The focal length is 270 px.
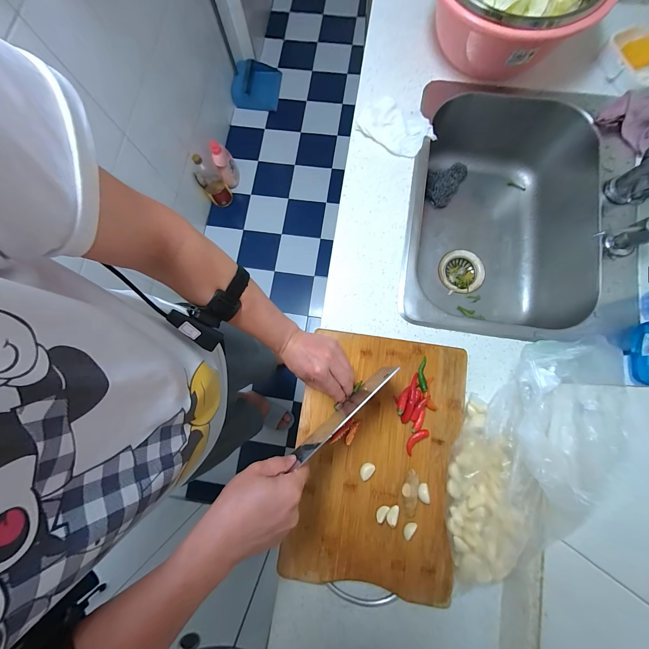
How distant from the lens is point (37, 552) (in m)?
0.19

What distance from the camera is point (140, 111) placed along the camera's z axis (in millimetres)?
1526

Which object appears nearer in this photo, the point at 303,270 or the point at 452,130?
the point at 452,130

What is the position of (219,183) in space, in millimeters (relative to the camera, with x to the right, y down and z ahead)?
(-532, -716, 1389)

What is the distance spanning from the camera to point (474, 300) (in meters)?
0.65

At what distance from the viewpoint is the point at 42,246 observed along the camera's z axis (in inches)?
7.69

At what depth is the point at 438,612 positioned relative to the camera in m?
0.42

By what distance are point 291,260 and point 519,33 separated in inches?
43.08

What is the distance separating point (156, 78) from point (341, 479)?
6.667 feet

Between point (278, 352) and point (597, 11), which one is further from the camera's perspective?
point (597, 11)

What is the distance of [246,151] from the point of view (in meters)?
1.64

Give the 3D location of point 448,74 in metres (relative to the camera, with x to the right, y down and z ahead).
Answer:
(0.264, -0.535, 0.584)

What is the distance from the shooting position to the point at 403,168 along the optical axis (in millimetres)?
537

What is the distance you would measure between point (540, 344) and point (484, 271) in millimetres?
317

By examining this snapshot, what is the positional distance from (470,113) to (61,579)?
0.90 m

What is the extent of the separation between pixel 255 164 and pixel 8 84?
5.214 ft

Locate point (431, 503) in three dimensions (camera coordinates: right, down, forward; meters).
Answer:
(0.163, 0.270, 0.413)

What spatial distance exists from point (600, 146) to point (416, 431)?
0.66 metres

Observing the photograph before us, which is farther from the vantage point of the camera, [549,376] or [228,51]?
[228,51]

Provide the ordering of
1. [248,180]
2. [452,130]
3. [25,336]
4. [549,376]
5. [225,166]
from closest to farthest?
1. [25,336]
2. [549,376]
3. [452,130]
4. [225,166]
5. [248,180]

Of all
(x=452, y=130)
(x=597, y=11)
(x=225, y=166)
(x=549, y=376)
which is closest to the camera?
(x=549, y=376)

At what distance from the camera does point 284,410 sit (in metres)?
1.27

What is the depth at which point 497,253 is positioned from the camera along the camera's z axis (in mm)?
675
